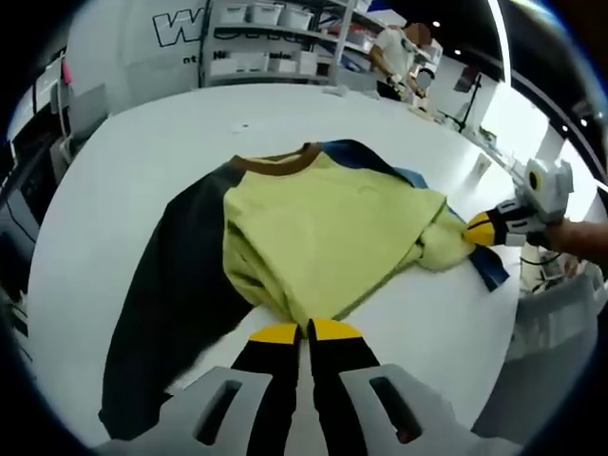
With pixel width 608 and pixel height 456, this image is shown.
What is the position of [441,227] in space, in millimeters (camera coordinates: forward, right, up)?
(220, 172, 1)

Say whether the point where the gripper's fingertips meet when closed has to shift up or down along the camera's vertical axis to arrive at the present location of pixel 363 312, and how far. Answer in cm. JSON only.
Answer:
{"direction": "down", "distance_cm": 2.1}

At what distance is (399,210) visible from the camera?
222mm

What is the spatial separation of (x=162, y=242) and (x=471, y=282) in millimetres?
360

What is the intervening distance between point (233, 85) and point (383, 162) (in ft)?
2.704

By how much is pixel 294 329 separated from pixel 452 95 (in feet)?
8.638

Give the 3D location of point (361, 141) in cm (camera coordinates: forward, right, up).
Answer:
(41.0, 12.0, 19.4)

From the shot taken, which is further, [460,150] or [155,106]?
[460,150]

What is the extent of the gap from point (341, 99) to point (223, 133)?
650 millimetres

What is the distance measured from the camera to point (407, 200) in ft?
0.765

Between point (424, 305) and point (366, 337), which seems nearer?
point (366, 337)

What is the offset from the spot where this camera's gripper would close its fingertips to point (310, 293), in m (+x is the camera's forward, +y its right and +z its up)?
(0.012, 0.004, 0.005)

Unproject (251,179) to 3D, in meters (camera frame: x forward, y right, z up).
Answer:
(0.241, -0.071, 0.061)

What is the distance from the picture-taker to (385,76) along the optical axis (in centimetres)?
120.2

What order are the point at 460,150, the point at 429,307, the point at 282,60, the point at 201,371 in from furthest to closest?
1. the point at 282,60
2. the point at 460,150
3. the point at 429,307
4. the point at 201,371

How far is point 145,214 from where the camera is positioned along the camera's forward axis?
180mm

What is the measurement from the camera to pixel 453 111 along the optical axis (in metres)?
1.525

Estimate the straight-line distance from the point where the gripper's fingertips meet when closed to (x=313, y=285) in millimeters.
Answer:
21

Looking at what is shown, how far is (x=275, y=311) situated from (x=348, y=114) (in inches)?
24.43

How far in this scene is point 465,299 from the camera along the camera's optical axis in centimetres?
17.7

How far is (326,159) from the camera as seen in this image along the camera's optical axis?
0.293 metres

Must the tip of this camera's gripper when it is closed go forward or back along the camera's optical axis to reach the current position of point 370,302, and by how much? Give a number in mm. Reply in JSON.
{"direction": "forward", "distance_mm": 39}

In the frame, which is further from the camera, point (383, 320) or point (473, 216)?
point (473, 216)

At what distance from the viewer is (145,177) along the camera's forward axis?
0.724ft

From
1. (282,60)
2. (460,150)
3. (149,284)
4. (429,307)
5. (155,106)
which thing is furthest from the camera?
(282,60)

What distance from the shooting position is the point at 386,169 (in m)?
0.287

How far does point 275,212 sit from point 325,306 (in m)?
0.095
